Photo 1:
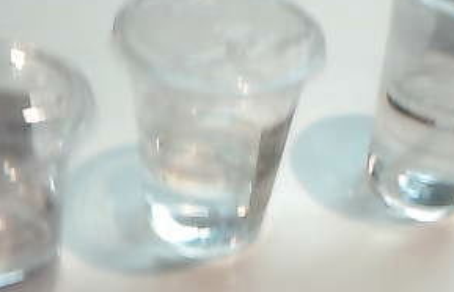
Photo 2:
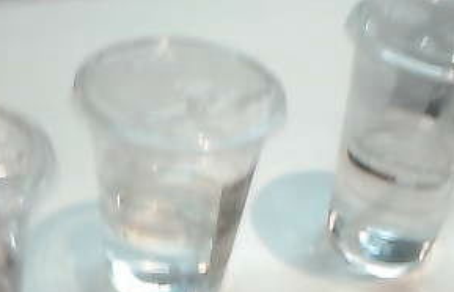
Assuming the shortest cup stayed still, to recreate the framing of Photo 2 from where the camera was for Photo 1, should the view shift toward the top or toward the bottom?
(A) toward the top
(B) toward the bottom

A

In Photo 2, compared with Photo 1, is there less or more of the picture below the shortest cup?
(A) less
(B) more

A

